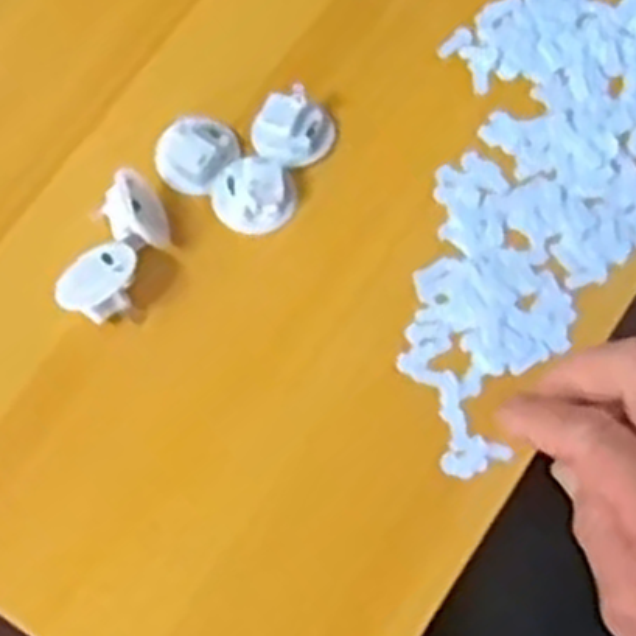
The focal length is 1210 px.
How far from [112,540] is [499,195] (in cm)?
20.0

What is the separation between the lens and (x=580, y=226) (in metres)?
0.472

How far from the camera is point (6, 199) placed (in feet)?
1.628

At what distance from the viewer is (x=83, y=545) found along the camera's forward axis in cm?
42.4

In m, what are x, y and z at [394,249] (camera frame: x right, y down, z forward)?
(0.030, -0.026, 0.473)

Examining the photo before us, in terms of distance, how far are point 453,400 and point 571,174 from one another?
0.349 feet

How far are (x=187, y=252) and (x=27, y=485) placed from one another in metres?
0.108

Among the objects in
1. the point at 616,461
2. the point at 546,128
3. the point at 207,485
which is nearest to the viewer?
the point at 616,461

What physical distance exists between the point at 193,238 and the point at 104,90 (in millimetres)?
86

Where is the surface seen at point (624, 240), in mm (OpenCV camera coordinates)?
(118, -30, 470)

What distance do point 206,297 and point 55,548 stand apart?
109mm

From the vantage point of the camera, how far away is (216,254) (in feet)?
1.542

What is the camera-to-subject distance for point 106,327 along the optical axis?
1.506 ft

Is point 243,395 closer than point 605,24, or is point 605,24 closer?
point 243,395

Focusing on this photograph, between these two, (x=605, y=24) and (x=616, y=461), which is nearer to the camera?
(x=616, y=461)

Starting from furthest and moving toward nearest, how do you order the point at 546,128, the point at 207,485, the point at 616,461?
the point at 546,128
the point at 207,485
the point at 616,461

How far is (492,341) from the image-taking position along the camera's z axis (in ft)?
1.488

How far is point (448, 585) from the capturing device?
42.2 cm

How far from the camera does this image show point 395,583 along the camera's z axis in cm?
42.4

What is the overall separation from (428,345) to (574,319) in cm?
5.7

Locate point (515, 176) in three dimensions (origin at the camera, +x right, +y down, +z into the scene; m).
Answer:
(0.078, -0.056, 0.483)

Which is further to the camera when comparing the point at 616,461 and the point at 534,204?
the point at 534,204

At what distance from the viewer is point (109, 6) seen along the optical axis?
1.726 feet
